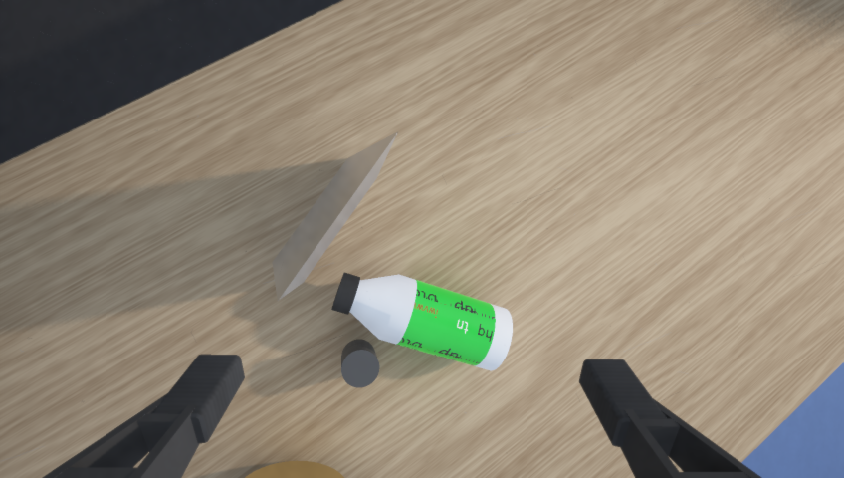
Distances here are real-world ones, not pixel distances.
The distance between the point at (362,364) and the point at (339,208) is 5.4 in.
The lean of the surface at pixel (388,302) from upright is 62 degrees.
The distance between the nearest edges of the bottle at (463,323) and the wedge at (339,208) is 0.9 in.
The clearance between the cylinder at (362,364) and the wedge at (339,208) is 2.5 in.
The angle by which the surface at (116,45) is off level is 90 degrees.
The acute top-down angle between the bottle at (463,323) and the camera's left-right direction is 18 degrees.
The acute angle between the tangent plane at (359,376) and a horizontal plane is 0 degrees.
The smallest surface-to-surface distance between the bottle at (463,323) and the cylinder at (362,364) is 0.4 in.
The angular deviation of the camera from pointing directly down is 12 degrees.
